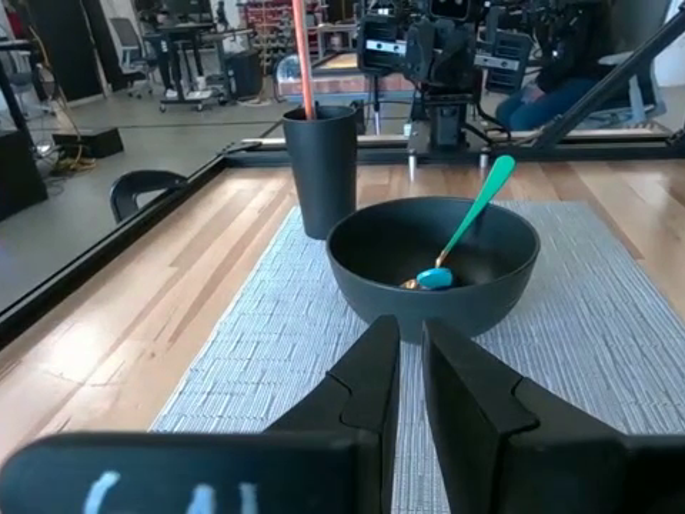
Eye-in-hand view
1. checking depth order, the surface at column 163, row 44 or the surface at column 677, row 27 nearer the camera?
surface at column 677, row 27
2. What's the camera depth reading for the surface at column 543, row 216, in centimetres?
53.5
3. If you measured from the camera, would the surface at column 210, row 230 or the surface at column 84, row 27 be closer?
surface at column 210, row 230
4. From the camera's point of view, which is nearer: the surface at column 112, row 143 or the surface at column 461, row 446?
surface at column 461, row 446
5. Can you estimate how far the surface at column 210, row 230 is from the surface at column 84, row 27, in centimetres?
482.8
